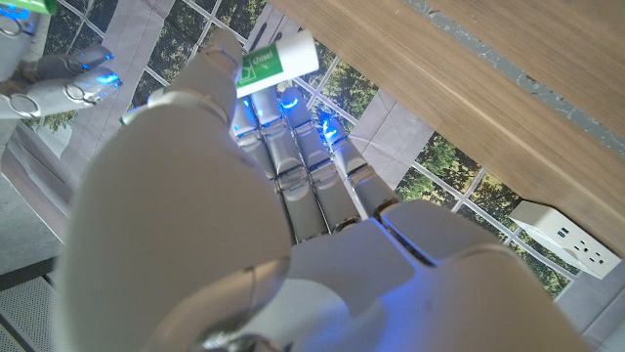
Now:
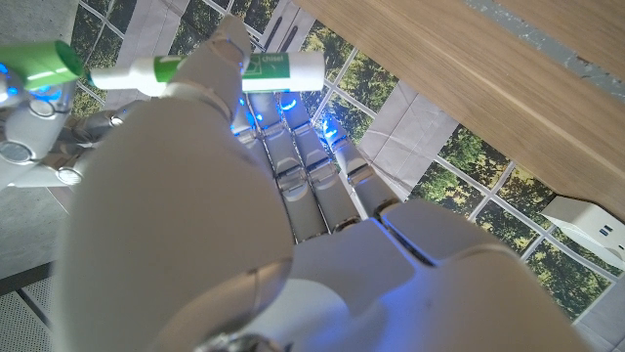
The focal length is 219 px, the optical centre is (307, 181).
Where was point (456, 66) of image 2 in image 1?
[428, 78]
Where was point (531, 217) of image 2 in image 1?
[500, 220]
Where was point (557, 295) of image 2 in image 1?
hidden
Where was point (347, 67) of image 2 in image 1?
[329, 75]
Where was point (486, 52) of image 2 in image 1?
[452, 67]
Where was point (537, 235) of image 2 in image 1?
[505, 237]
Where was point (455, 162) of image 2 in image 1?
[431, 168]
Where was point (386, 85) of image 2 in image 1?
[366, 93]
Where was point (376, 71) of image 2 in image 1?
[357, 80]
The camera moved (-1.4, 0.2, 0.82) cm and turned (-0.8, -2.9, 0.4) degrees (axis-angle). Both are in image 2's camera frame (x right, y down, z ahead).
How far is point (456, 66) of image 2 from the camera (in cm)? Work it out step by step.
Same point in image 1: (428, 78)
Lens distortion: small, but non-square pixels can throw off triangulation
Depth ≈ 31.2 cm
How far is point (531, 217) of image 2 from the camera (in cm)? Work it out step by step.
Same point in image 1: (500, 220)
Lens distortion: small
Corrected for the turn = (500, 220) rotated by (0.8, 2.9, -0.4) degrees = (520, 217)
Parallax in x = 520 - 531 = -11 px
Pixels from centre = 520 - 307 = 213 px
Depth = (focal length · move right - pixels from centre · move ahead) / parallax = (219 · (-1.4) - 213 · 0.82) / (-11) = (-306.6 - 174.66) / (-11) = -481.26 / (-11) = 43.8 cm
